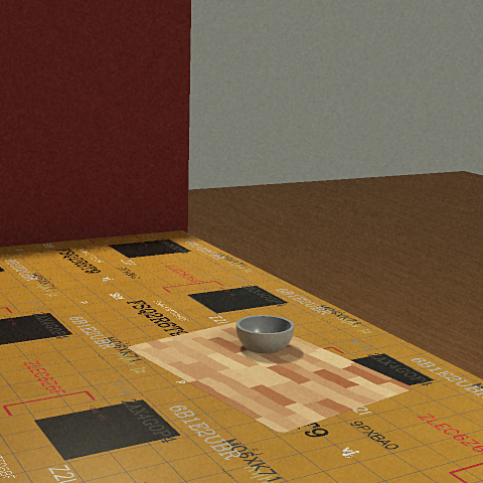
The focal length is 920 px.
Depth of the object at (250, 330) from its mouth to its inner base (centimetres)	3
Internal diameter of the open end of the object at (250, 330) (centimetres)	7
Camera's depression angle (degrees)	14
